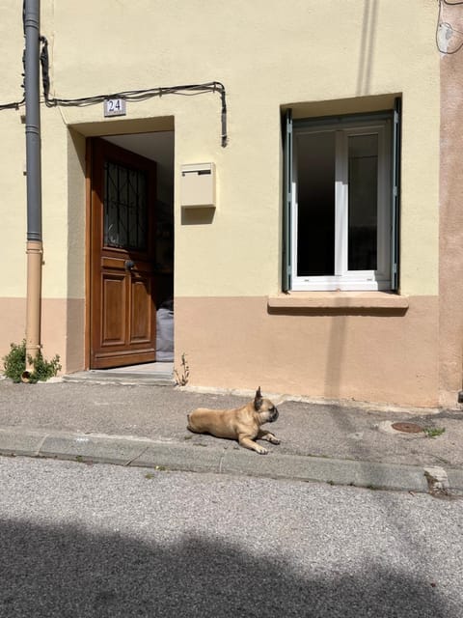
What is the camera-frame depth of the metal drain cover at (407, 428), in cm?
463.7
